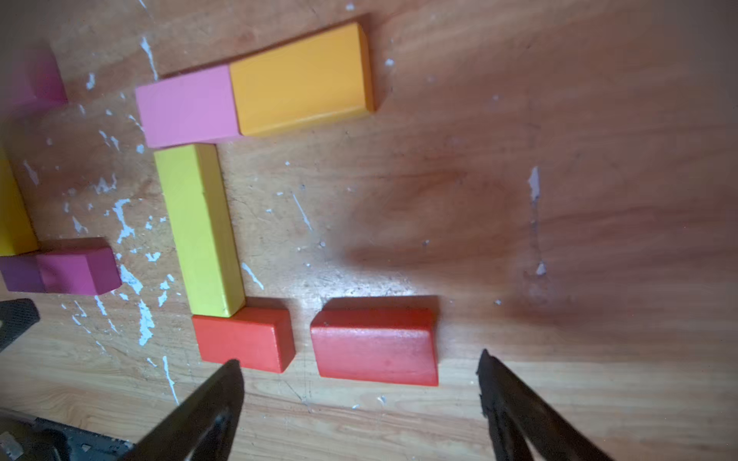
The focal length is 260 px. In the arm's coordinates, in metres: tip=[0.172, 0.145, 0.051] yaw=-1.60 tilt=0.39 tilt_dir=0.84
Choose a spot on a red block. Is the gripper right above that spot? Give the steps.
Red block: pixel (370, 344)
Going straight down, the gripper lands at: (382, 328)
Error right in the image ≈ -0.006 m
Error up in the image ≈ -0.008 m
Image right, in the arm's axes = (cos(yaw), sin(yaw)) = (cos(-1.60), sin(-1.60)) = (-0.029, -1.000)
Image up, in the arm's axes = (-sin(yaw), cos(yaw)) = (1.000, -0.029)
Move = error right × image right + error up × image up = -0.006 × (-0.029, -1.000) + (-0.008) × (1.000, -0.029) = (-0.008, 0.006) m
Target = tip + move = (0.172, 0.145) + (-0.008, 0.006) = (0.164, 0.151) m
Distance to move = √((-0.008)² + 0.006²) = 0.010 m
Lined up (within 0.02 m)? 0.010 < 0.02, so yes
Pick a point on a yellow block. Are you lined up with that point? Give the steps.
Yellow block: pixel (303, 83)
Going straight down, the gripper lands at: (382, 328)
Error right in the image ≈ -0.035 m
Error up in the image ≈ 0.101 m
Image right, in the arm's axes = (cos(yaw), sin(yaw)) = (cos(-1.60), sin(-1.60)) = (-0.029, -1.000)
Image up, in the arm's axes = (-sin(yaw), cos(yaw)) = (1.000, -0.029)
Move = error right × image right + error up × image up = -0.035 × (-0.029, -1.000) + 0.101 × (1.000, -0.029) = (0.102, 0.032) m
Target = tip + move = (0.172, 0.145) + (0.102, 0.032) = (0.274, 0.177) m
Distance to move = √(0.102² + 0.032²) = 0.107 m
Lined up (within 0.02 m)? 0.107 ≥ 0.02, so no
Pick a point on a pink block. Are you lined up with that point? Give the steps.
Pink block: pixel (188, 104)
Going straight down, the gripper lands at: (382, 328)
Error right in the image ≈ -0.099 m
Error up in the image ≈ 0.097 m
Image right, in the arm's axes = (cos(yaw), sin(yaw)) = (cos(-1.60), sin(-1.60)) = (-0.029, -1.000)
Image up, in the arm's axes = (-sin(yaw), cos(yaw)) = (1.000, -0.029)
Move = error right × image right + error up × image up = -0.099 × (-0.029, -1.000) + 0.097 × (1.000, -0.029) = (0.100, 0.096) m
Target = tip + move = (0.172, 0.145) + (0.100, 0.096) = (0.272, 0.241) m
Distance to move = √(0.100² + 0.096²) = 0.139 m
Lined up (within 0.02 m)? 0.139 ≥ 0.02, so no
